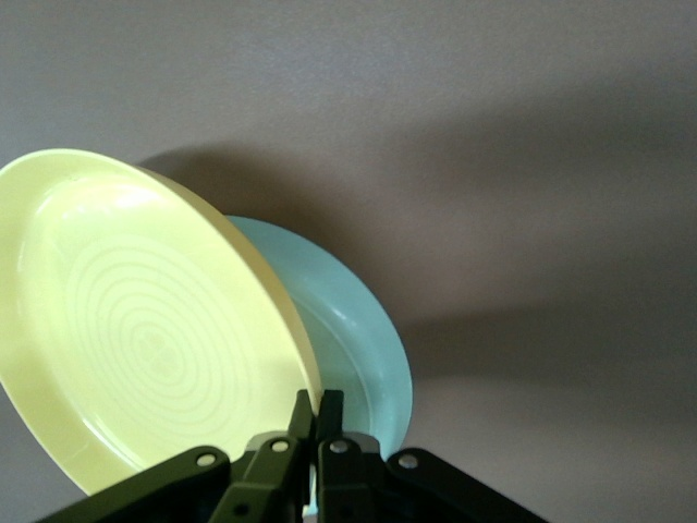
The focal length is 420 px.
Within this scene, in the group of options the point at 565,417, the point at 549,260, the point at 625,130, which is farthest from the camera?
the point at 565,417

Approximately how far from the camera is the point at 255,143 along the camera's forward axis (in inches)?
7.22

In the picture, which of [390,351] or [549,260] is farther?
[390,351]

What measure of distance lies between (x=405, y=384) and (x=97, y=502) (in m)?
0.13

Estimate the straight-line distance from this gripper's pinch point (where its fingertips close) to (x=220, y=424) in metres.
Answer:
0.06

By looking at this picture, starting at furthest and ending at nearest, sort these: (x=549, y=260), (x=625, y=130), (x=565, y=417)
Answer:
(x=565, y=417) > (x=549, y=260) > (x=625, y=130)

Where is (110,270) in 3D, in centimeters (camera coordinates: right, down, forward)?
(-10.4, 0.3, 18.1)

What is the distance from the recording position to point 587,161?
0.505ft

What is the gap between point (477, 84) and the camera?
6.07 inches

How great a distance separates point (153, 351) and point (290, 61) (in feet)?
0.46

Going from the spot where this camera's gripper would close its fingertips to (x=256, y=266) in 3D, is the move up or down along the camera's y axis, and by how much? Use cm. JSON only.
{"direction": "up", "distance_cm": 5.9}

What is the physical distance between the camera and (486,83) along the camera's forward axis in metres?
0.15

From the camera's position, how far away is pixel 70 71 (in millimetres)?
194

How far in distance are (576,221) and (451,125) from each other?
0.06m

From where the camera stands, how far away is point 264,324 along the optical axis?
0.521 feet

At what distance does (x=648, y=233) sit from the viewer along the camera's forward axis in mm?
157

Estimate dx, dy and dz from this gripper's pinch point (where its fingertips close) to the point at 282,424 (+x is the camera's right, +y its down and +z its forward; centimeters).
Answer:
(-1.8, 0.7, 1.1)

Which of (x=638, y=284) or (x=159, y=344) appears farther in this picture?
(x=159, y=344)

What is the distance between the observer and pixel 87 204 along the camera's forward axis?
17.0cm

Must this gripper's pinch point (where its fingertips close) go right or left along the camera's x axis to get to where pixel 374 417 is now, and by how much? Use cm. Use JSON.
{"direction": "right", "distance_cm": 2.2}

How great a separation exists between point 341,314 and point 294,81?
10.1 cm

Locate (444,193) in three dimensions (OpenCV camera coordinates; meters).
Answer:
(0.038, -0.028, 0.170)

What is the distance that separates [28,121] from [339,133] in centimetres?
16.2

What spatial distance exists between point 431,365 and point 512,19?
0.14 meters

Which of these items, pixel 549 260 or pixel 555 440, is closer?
pixel 549 260

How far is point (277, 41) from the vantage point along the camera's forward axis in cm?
16.7

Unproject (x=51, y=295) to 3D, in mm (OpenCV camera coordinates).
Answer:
(-145, 16, 201)
